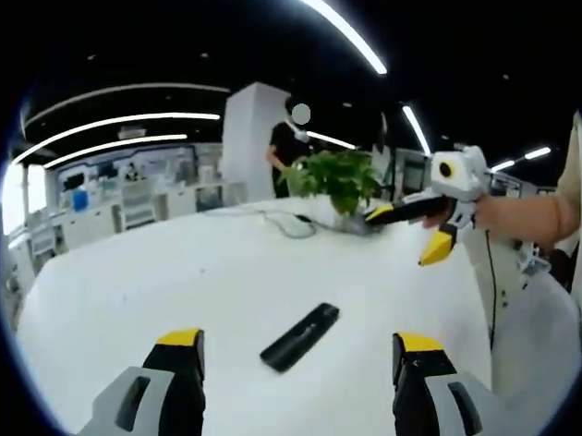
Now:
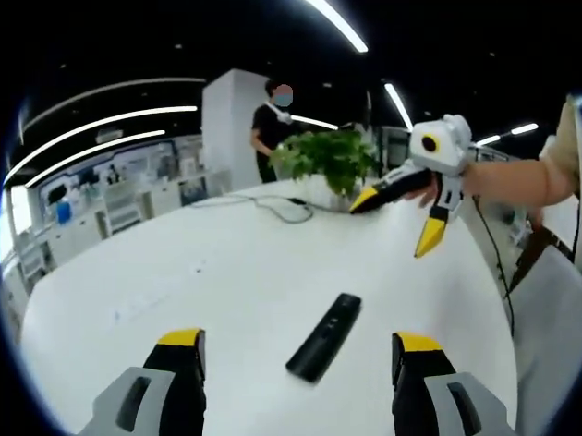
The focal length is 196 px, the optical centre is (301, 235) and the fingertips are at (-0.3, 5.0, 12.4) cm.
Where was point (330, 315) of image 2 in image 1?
[308, 320]
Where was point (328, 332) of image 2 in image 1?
[303, 334]
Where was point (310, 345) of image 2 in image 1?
[286, 341]
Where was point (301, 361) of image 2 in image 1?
[275, 354]
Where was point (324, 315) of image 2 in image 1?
[302, 319]
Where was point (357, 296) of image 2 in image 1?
[336, 306]
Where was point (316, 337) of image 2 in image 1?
[292, 336]
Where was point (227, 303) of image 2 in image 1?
[222, 302]
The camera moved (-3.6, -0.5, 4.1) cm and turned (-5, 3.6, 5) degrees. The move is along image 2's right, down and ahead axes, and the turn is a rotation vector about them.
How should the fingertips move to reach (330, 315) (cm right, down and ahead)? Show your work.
Match in image 1: (308, 320)
Lens distortion: small
Without the rotation = (308, 320) rotated by (5, -3.6, -5) degrees = (302, 300)
Disparity in x = 302 - 330 = -28 px
Pixels from centre = 302 - 301 = 1 px
Depth = (focal length * move right - pixels from centre * move ahead) / disparity = (196 * (-3.6) - 1 * 4.1) / (-28) = (-705.6 - 4.1) / (-28) = -709.7 / (-28) = 25.3 cm
Right of the camera: about 4.0 cm
Down from the camera: about 11.1 cm
Offset = (right, down, depth) - fingertips = (4.0, 11.1, 25.3) - (-0.3, 5.0, 12.4) = (4.3, 6.1, 12.9) cm
Between the fingers? no
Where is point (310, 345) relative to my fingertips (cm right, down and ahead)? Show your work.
Match in image 1: (286, 341)
Lens distortion: too large to triangulate
Depth by eye: about 20.6 cm
Right of the camera: about 1.1 cm
Down from the camera: about 12.9 cm
Offset = (right, down, depth) - fingertips = (1.1, 12.9, 20.6) - (-0.3, 5.0, 12.4) = (1.4, 7.9, 8.2) cm
Between the fingers? no
